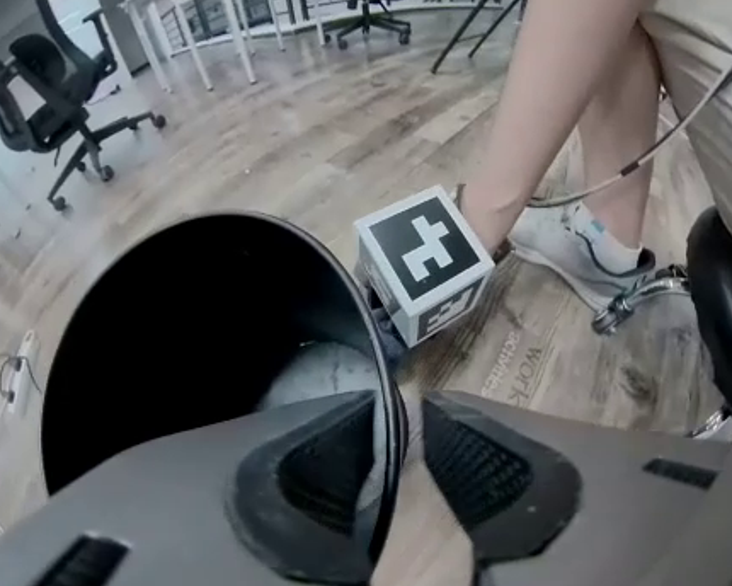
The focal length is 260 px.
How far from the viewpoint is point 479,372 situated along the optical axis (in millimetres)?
314

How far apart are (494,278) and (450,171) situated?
0.28 m

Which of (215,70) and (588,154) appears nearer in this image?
(588,154)

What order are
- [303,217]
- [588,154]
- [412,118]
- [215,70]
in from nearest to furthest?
[588,154] < [303,217] < [412,118] < [215,70]

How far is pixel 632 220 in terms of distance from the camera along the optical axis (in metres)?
0.22

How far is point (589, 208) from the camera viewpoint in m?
0.26

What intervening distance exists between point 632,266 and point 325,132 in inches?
30.14

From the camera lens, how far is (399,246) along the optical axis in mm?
146

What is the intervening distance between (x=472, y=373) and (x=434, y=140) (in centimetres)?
55.5

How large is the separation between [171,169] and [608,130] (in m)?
1.10

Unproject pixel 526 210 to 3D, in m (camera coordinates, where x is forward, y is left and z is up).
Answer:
(0.357, -0.263, 0.134)

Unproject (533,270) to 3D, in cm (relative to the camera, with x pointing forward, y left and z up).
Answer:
(36.8, -27.5, 3.4)

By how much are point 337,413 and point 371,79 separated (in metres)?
1.16

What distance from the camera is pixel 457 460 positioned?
88 mm

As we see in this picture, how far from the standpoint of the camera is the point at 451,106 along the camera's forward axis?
648 millimetres

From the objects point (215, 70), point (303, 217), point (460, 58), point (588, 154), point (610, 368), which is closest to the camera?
point (588, 154)

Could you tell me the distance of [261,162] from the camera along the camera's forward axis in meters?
0.62

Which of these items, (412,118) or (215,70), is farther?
(215,70)

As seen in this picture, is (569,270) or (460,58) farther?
(460,58)

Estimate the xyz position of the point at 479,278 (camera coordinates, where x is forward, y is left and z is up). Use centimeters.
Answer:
(14.5, -6.8, 0.8)

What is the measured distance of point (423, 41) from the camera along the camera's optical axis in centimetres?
112.5

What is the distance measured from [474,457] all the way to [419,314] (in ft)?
0.26

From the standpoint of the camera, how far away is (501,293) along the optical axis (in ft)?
1.18
